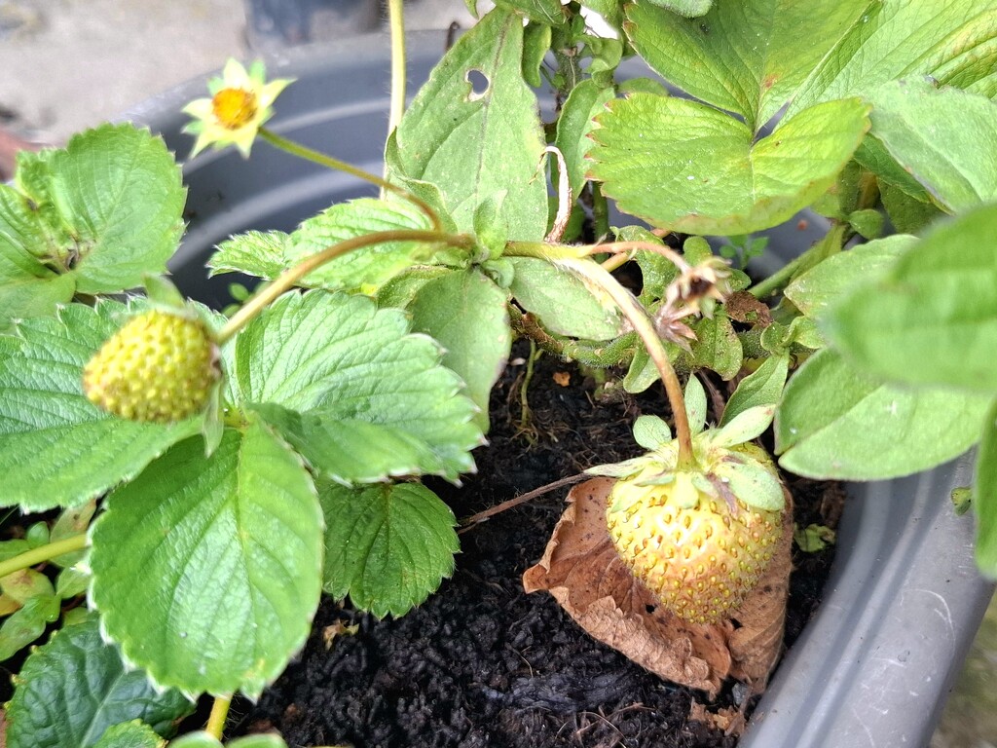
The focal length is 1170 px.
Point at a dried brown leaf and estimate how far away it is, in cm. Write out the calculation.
Position in the image: (640, 612)
Edge pixels: (546, 549), (772, 663)
Size in pixels = sqrt((772 - 546)^2 + (663 - 549)^2) = 253 px
Actual size: about 4.7 cm
Depth = focal length * actual size / size in pixels = 1170 * 4.7 / 253 = 21.7 cm
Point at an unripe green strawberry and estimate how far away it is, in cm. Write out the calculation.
Position in the image: (692, 540)
Edge pixels: (612, 490), (756, 581)
Size in pixels = sqrt((756 - 612)^2 + (581 - 490)^2) = 170 px
Actual size: about 2.7 cm
Depth = focal length * actual size / size in pixels = 1170 * 2.7 / 170 = 18.6 cm
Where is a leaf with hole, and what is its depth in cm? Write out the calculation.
Position in the image: (480, 130)
Edge pixels: (471, 30), (511, 238)
Size in pixels = sqrt((511 - 471)^2 + (238 - 30)^2) = 212 px
Actual size: about 3.9 cm
Depth = focal length * actual size / size in pixels = 1170 * 3.9 / 212 = 21.5 cm
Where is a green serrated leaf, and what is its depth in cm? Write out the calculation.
Position in the image: (719, 162)
Edge pixels: (593, 166), (848, 160)
Size in pixels = sqrt((848 - 593)^2 + (166 - 160)^2) = 255 px
Actual size: about 4.0 cm
Depth = focal length * actual size / size in pixels = 1170 * 4.0 / 255 = 18.4 cm
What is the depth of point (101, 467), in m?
0.180
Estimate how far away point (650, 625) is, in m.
0.217
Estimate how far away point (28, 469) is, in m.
0.180
